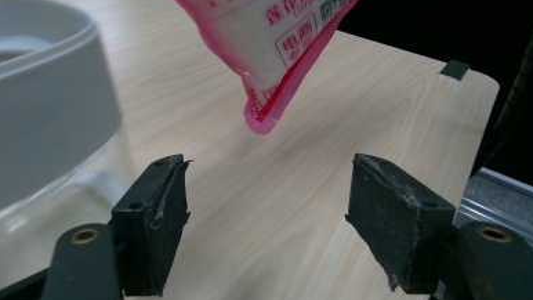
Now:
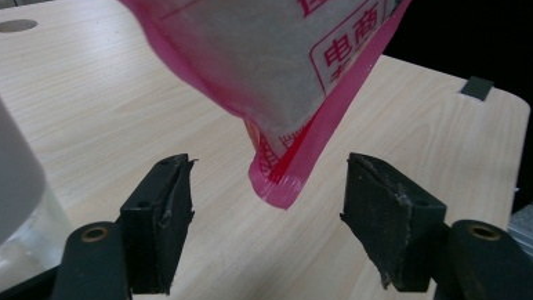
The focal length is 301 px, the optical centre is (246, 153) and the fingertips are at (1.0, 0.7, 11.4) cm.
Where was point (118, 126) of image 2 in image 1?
[139, 99]
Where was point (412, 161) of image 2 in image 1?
[394, 128]
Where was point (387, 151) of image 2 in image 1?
[373, 119]
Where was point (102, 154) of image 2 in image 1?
[129, 120]
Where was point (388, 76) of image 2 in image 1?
[378, 59]
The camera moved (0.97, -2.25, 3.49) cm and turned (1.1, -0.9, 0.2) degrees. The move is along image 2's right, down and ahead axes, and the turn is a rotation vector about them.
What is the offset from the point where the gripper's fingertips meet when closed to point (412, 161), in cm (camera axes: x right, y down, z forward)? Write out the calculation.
In image 1: (394, 128)
Lens distortion: small
Corrected for the turn = (394, 128) rotated by (-1.1, 0.9, -0.2) degrees = (400, 133)
Disparity in y = 133 - 161 = -28 px
Pixels from centre = 133 - 153 = -20 px
Depth = (focal length · move down - pixels from centre · move ahead) / disparity = (301 · (-2.25) - (-20) · 3.49) / (-28) = (-677.25 - (-69.8)) / (-28) = -607.45 / (-28) = 21.7 cm
Right of the camera ≈ 12.1 cm
Down from the camera ≈ 0.5 cm
From the fingertips = (right, down, depth) - fingertips = (12.1, 0.5, 21.7) - (1.0, 0.7, 11.4) = (11.1, -0.2, 10.3) cm
Between the fingers? no
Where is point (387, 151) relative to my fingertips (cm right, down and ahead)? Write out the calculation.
In image 1: (373, 119)
Lens distortion: small
Corrected for the turn = (373, 119) rotated by (-1.1, 0.9, -0.2) degrees = (378, 124)
Disparity in y = 124 - 151 = -27 px
Pixels from centre = 124 - 153 = -29 px
Depth = (focal length · move down - pixels from centre · move ahead) / disparity = (301 · (-2.25) - (-29) · 3.49) / (-27) = (-677.25 - (-101.21)) / (-27) = -576.04 / (-27) = 21.3 cm
Right of the camera = (x - centre x) · depth / focal length = (387 - 246) · 21.3 / 301 = 10.0 cm
Down from the camera = (y - centre y) · depth / focal length = (151 - 153) · 21.3 / 301 = -0.1 cm
From the fingertips = (right, down, depth) - fingertips = (10.0, -0.1, 21.3) - (1.0, 0.7, 11.4) = (9.0, -0.8, 9.9) cm
Between the fingers? no
